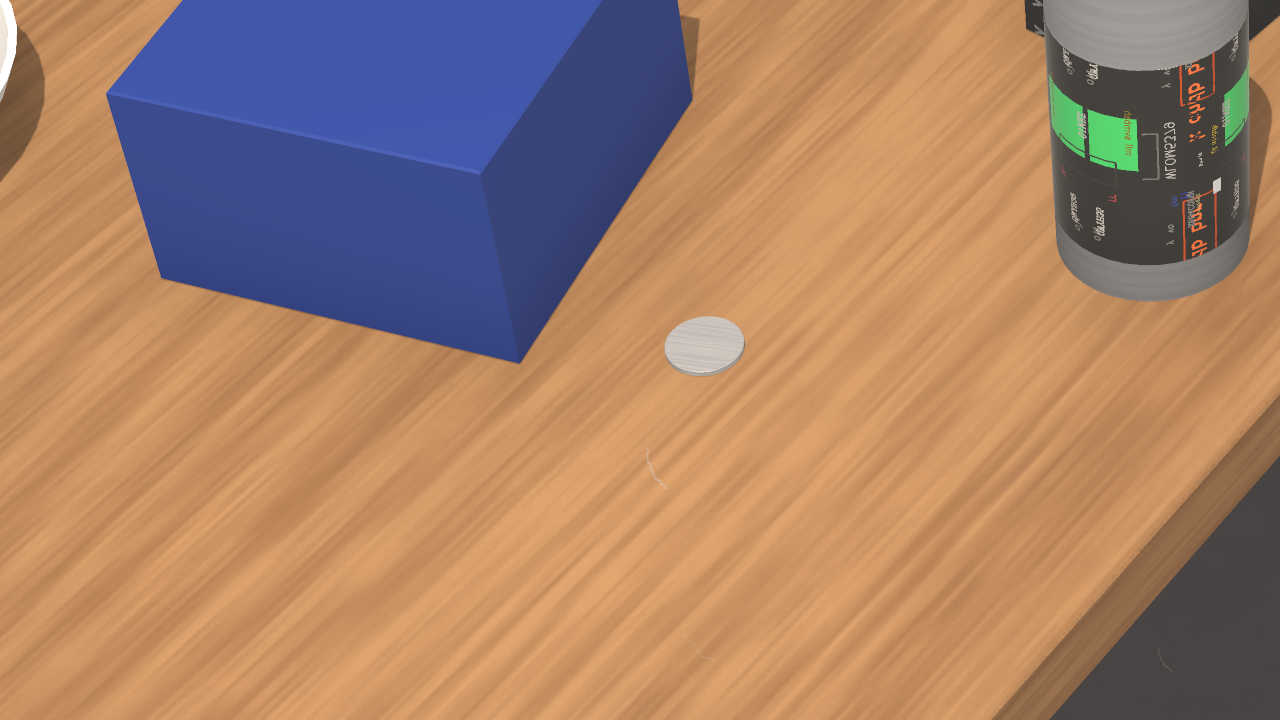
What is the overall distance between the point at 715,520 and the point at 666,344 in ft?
0.244

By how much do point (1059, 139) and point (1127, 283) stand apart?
0.051 m

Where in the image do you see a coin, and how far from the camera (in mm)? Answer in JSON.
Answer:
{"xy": [704, 346], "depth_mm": 1050}

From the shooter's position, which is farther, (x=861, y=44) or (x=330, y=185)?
(x=861, y=44)

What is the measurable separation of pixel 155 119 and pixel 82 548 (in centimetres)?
13.3

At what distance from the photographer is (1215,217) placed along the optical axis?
1.026 m

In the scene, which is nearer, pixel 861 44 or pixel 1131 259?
pixel 1131 259

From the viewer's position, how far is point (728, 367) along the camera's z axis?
41.12 inches

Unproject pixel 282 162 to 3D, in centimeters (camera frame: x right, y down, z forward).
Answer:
(-10.7, -5.9, 103.9)

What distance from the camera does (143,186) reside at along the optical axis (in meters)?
1.077

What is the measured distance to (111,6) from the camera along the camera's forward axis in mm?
1214

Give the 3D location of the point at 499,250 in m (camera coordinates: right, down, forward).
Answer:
(-0.042, -0.032, 1.027)

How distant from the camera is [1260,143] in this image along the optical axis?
108.8cm

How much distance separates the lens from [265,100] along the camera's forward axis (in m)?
1.040

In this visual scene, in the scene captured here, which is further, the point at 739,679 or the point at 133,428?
the point at 133,428

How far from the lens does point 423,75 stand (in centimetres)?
103.9

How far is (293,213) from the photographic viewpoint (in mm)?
1054

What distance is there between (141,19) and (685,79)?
0.206 meters
